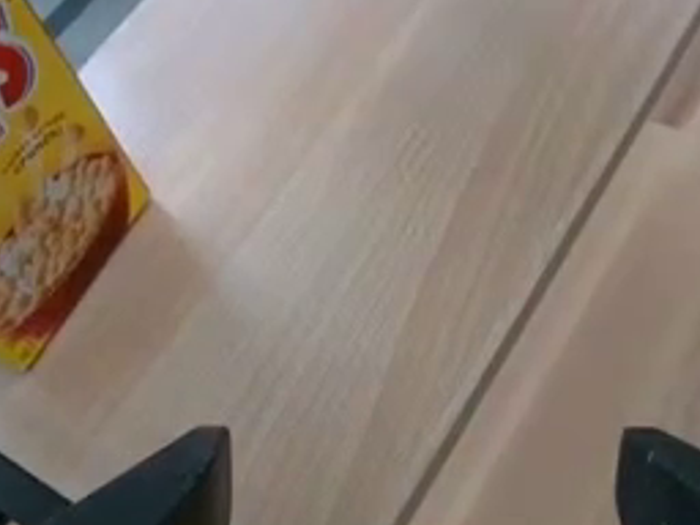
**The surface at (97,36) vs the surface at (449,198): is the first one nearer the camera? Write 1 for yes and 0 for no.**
0

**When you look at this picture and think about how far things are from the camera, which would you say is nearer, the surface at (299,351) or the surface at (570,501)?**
the surface at (299,351)

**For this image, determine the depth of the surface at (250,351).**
about 10.1 in

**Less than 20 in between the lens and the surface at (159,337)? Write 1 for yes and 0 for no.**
1

